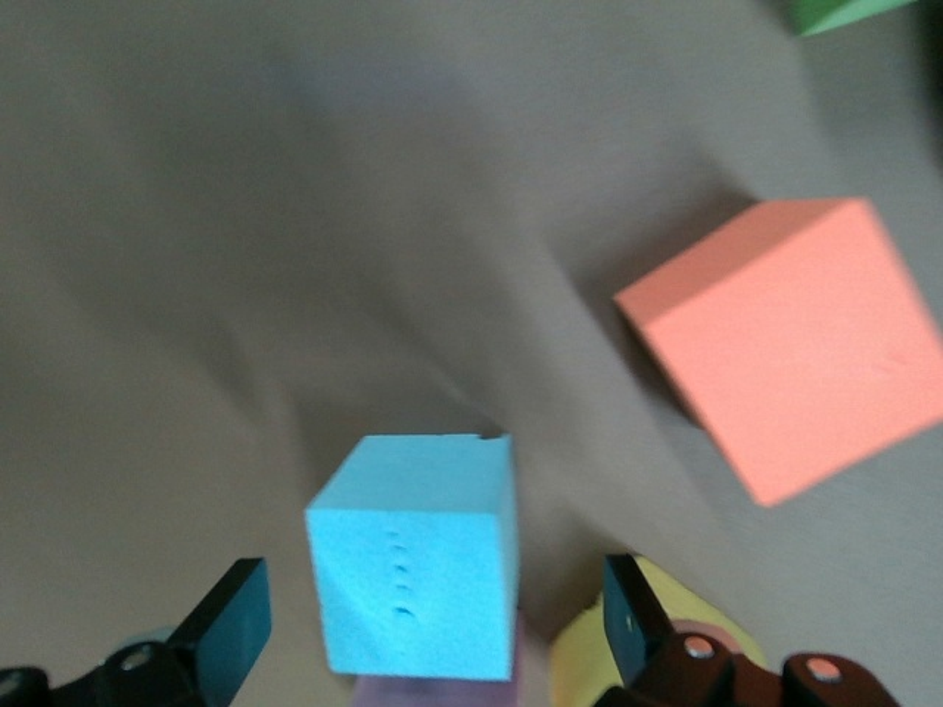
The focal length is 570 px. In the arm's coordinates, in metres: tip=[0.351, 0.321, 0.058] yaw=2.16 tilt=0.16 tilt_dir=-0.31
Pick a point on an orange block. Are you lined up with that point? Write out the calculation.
Orange block: pixel (790, 327)
Where the gripper would land: (438, 560)
Offset right in the image ≈ 0.092 m
Offset up in the image ≈ 0.069 m
Image right, in the arm's axes = (cos(yaw), sin(yaw)) = (cos(2.16), sin(2.16)) = (-0.556, 0.831)
Image up, in the arm's axes = (-sin(yaw), cos(yaw)) = (-0.831, -0.556)
Move = offset right · image right + offset up · image up = 0.092 · (-0.556, 0.831) + 0.069 · (-0.831, -0.556) = (-0.108, 0.038) m
Goal = tip + move = (0.351, 0.321) + (-0.108, 0.038) = (0.243, 0.359) m
Distance to move = √((-0.108)² + 0.038²) = 0.114 m
Lined up (within 0.02 m)? 0.114 ≥ 0.02, so no
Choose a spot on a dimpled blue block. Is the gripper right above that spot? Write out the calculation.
Dimpled blue block: pixel (414, 519)
Where the gripper would land: (438, 560)
Offset right in the image ≈ -0.006 m
Offset up in the image ≈ 0.012 m
Image right, in the arm's axes = (cos(yaw), sin(yaw)) = (cos(2.16), sin(2.16)) = (-0.556, 0.831)
Image up, in the arm's axes = (-sin(yaw), cos(yaw)) = (-0.831, -0.556)
Move = offset right · image right + offset up · image up = -0.006 · (-0.556, 0.831) + 0.012 · (-0.831, -0.556) = (-0.007, -0.012) m
Goal = tip + move = (0.351, 0.321) + (-0.007, -0.012) = (0.344, 0.309) m
Distance to move = √((-0.007)² + (-0.012)²) = 0.014 m
Lined up (within 0.02 m)? 0.014 < 0.02, so yes
